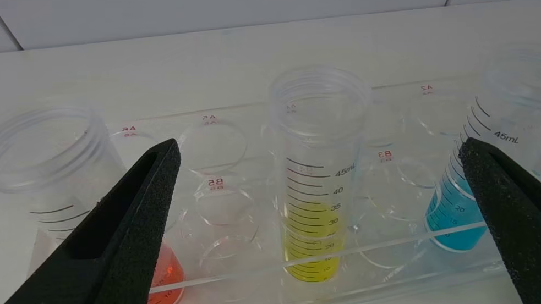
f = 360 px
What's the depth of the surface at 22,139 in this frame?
0.101 m
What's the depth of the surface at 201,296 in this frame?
0.187 m
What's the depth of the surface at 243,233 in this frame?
0.208 m
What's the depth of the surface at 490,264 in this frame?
0.194 m
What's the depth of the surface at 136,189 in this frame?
0.095 m
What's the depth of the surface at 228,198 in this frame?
0.224 m
